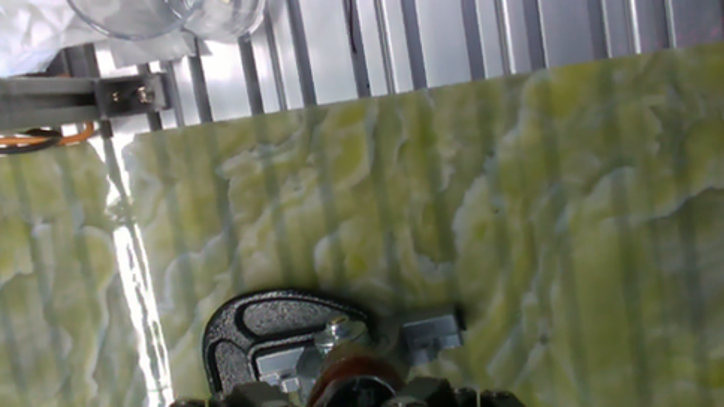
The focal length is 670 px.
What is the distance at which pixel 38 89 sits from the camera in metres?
0.405

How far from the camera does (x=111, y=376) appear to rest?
21.47 inches

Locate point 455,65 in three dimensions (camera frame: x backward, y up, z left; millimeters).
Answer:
(-468, 96, -65)

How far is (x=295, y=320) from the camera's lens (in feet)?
1.637

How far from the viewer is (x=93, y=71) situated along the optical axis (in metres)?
0.508

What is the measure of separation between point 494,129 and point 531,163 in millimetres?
35

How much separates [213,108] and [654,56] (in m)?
0.307

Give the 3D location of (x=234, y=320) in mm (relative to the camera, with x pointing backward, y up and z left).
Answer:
(-510, -89, 97)

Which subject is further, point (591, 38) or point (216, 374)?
point (216, 374)

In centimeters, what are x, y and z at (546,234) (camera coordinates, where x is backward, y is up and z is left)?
(-47.5, -2.1, -12.9)

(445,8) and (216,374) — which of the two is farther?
(216,374)

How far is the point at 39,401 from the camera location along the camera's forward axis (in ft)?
1.834

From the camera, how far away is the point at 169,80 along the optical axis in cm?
50.1

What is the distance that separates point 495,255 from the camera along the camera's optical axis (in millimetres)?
483

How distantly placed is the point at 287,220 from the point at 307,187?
0.029m

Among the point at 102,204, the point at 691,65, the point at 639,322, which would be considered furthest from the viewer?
the point at 102,204

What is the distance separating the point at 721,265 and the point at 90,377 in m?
0.481

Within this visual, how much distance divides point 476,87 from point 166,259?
10.51 inches

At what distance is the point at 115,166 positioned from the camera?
0.517 metres

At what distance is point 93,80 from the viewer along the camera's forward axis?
1.554ft

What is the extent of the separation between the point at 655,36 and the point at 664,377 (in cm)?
23.4

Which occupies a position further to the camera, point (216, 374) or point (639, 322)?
point (216, 374)

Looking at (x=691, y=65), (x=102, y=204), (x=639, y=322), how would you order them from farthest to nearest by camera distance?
(x=102, y=204)
(x=639, y=322)
(x=691, y=65)
